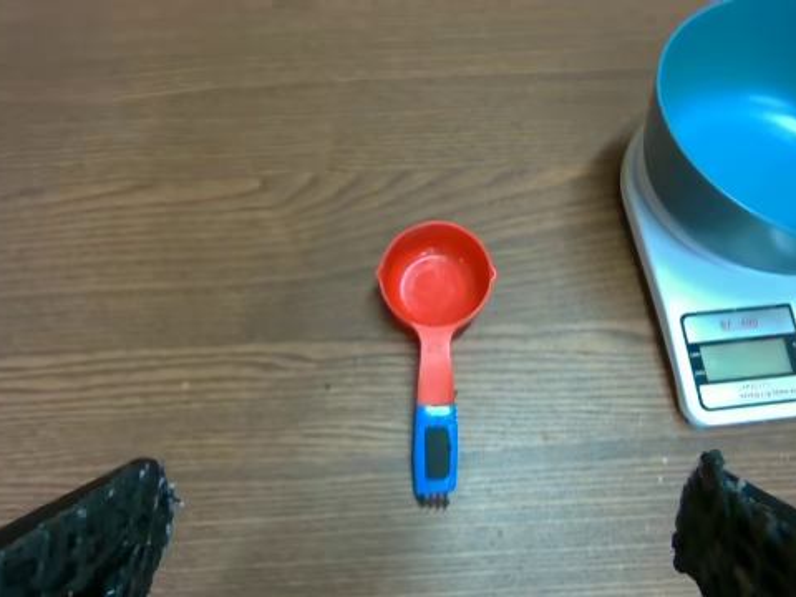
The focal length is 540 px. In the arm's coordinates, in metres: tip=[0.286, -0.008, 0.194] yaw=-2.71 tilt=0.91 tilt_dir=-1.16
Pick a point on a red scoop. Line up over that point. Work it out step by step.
Red scoop: at (436, 272)
Where the gripper would land: (419, 537)
Error right in the picture: about 0.007 m
Error up in the picture: about 0.147 m
Picture right, in the arm's axes = (cos(yaw), sin(yaw)) = (cos(-2.71), sin(-2.71)) = (-0.908, -0.418)
Picture up, in the arm's axes = (-sin(yaw), cos(yaw)) = (0.418, -0.908)
Move = error right * picture right + error up * picture up = 0.007 * (-0.908, -0.418) + 0.147 * (0.418, -0.908) = (0.055, -0.136) m
New position = tip + move = (0.286, -0.008) + (0.055, -0.136) = (0.341, -0.144) m
Length of the move = sqrt(0.055^2 + (-0.136)^2) = 0.147 m
Lined up already (within 0.02 m)? 0.147 >= 0.02, so no
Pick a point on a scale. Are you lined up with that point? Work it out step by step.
Scale: at (790, 345)
Where the gripper would land: (419, 537)
Error right in the picture: about 0.208 m
Error up in the picture: about 0.101 m
Picture right, in the arm's axes = (cos(yaw), sin(yaw)) = (cos(-2.71), sin(-2.71)) = (-0.908, -0.418)
Picture up, in the arm's axes = (-sin(yaw), cos(yaw)) = (0.418, -0.908)
Move = error right * picture right + error up * picture up = 0.208 * (-0.908, -0.418) + 0.101 * (0.418, -0.908) = (-0.147, -0.179) m
New position = tip + move = (0.286, -0.008) + (-0.147, -0.179) = (0.139, -0.187) m
Length of the move = sqrt((-0.147)^2 + (-0.179)^2) = 0.232 m
Lined up (within 0.02 m)? 0.232 >= 0.02, so no
